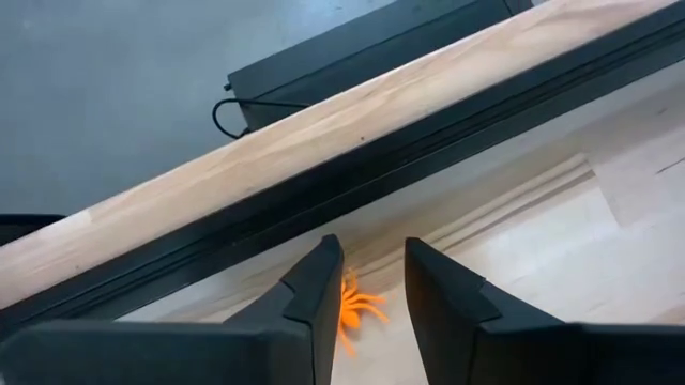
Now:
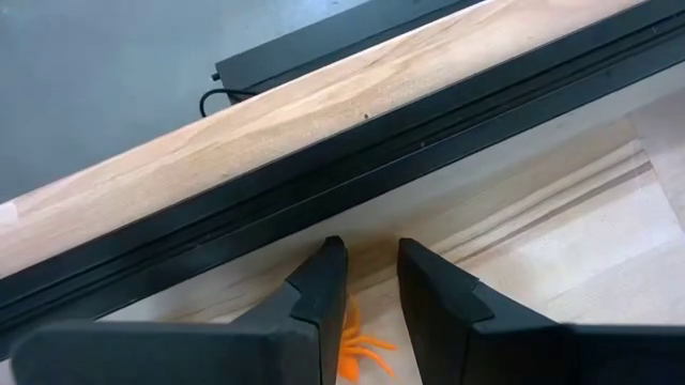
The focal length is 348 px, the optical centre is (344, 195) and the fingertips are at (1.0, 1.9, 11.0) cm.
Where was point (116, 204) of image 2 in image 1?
[165, 213]
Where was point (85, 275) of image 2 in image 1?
[146, 268]
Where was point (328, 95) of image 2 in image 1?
[331, 122]
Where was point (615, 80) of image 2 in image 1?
[558, 107]
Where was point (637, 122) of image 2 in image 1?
[581, 139]
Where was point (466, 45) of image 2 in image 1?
[440, 80]
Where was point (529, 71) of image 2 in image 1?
[488, 103]
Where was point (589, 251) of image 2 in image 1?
[544, 243]
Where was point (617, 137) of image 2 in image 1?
[565, 151]
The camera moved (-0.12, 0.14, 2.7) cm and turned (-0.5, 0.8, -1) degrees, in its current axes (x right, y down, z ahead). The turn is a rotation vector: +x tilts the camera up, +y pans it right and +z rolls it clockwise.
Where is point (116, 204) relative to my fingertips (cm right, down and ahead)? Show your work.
In image 1: (165, 213)
Lens distortion: small
With the camera's turn undone = (165, 213) rotated by (0.5, -0.8, 1) degrees = (159, 207)
Parallax in x = 159 - 116 = 43 px
Pixels from centre = 159 - 344 = -185 px
Depth = (focal length · move right - pixels from centre · move ahead) / parallax = (348 · (-0.12) - (-185) · 2.7) / 43 = (-41.76 - (-499.5)) / 43 = 457.74 / 43 = 10.6 cm
Right of the camera = (x - centre x) · depth / focal length = (116 - 344) · 10.6 / 348 = -6.9 cm
Down from the camera = (y - centre y) · depth / focal length = (204 - 195) · 10.6 / 348 = 0.3 cm
From the fingertips = (right, down, depth) - fingertips = (-6.9, 0.3, 10.6) - (1.0, 1.9, 11.0) = (-7.9, -1.6, -0.4) cm
Would the fingertips close on that exact spot? no
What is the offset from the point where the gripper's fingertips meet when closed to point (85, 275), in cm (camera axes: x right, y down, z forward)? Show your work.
In image 1: (146, 268)
Lens distortion: small
With the camera's turn undone = (146, 268) rotated by (0.5, -0.8, 1) degrees = (139, 262)
Parallax in x = 139 - 85 = 54 px
Pixels from centre = 139 - 344 = -205 px
Depth = (focal length · move right - pixels from centre · move ahead) / parallax = (348 · (-0.12) - (-205) · 2.7) / 54 = (-41.76 - (-553.5)) / 54 = 511.74 / 54 = 9.5 cm
Right of the camera = (x - centre x) · depth / focal length = (85 - 344) · 9.5 / 348 = -7.1 cm
Down from the camera = (y - centre y) · depth / focal length = (275 - 195) · 9.5 / 348 = 2.2 cm
From the fingertips = (right, down, depth) - fingertips = (-7.1, 2.2, 9.5) - (1.0, 1.9, 11.0) = (-8.1, 0.3, -1.5) cm
Would the fingertips close on that exact spot? no
